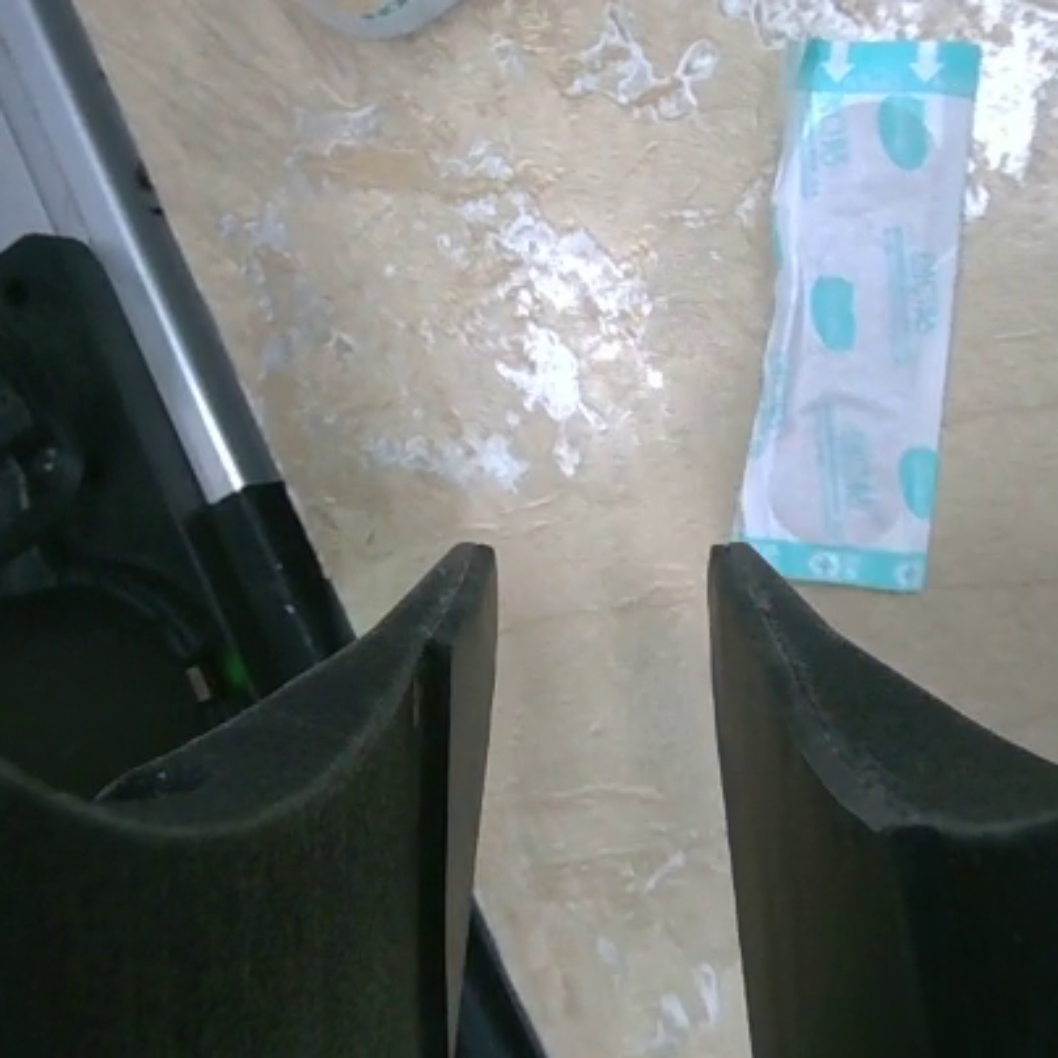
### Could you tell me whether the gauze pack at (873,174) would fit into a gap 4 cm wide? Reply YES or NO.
YES

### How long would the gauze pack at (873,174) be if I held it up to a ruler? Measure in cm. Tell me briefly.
The true length of the gauze pack at (873,174), not its pixel size, is 8.8 cm.

